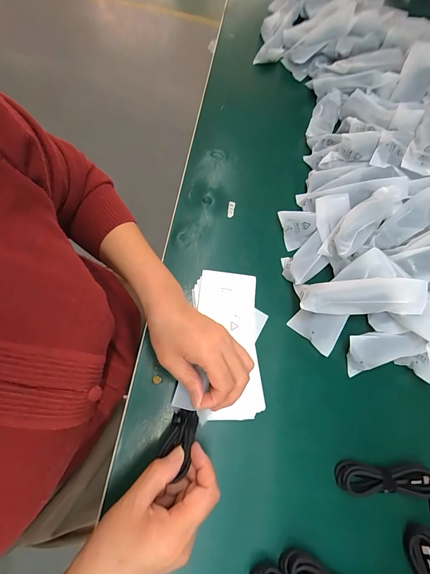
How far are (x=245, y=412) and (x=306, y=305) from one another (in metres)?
0.149

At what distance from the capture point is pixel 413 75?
19.81 inches

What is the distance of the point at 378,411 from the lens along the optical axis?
0.396 m

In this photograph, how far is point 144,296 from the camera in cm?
32.5

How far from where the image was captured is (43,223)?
23.4cm

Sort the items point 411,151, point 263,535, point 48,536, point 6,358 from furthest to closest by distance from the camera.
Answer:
point 411,151, point 48,536, point 263,535, point 6,358

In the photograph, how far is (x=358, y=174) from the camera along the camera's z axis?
44.6 cm

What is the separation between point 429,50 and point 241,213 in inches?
17.41

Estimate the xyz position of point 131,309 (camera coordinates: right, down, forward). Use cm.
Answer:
(-12.5, 3.2, 44.7)

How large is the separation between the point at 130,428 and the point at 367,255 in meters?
0.372

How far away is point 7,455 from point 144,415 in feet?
0.559

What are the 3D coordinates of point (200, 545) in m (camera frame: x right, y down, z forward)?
(-0.015, 0.271, 0.335)

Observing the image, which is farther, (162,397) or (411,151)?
(411,151)

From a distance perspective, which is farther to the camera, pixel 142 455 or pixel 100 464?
pixel 100 464

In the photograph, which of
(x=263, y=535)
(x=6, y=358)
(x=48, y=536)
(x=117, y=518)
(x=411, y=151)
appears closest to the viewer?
(x=6, y=358)

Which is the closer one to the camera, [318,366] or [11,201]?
[11,201]

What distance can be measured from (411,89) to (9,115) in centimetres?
64.0

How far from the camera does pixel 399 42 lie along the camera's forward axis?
0.578 m

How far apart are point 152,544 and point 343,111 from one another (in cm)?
67.7

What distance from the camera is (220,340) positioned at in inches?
11.83

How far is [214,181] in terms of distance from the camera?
47.1 cm

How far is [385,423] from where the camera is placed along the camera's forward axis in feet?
1.292

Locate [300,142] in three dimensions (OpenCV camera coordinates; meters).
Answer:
(0.164, -0.276, 0.543)
